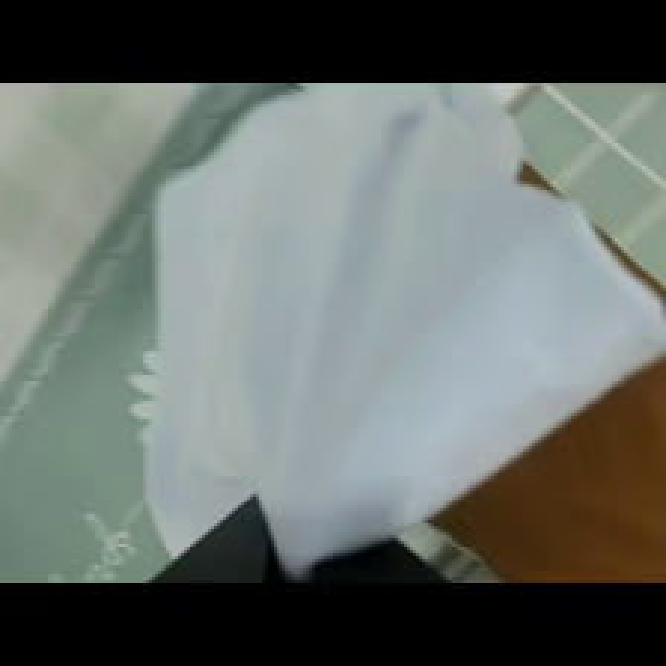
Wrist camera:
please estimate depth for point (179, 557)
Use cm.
Approx. 13.8 centimetres
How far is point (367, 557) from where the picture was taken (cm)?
Approx. 14.3 centimetres
